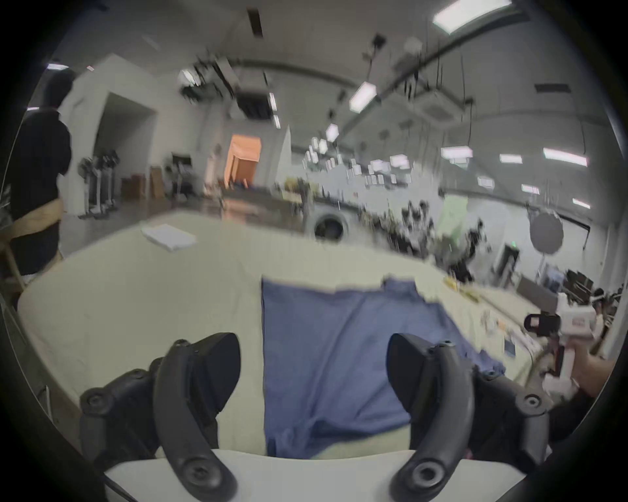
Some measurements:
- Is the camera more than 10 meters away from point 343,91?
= no
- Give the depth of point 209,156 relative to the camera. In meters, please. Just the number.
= 5.04
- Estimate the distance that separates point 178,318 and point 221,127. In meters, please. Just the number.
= 7.19
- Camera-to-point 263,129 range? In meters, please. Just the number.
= 5.67
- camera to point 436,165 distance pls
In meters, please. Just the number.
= 6.10
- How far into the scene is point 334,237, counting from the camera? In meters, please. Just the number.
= 2.30
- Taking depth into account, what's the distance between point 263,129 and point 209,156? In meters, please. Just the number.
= 2.18
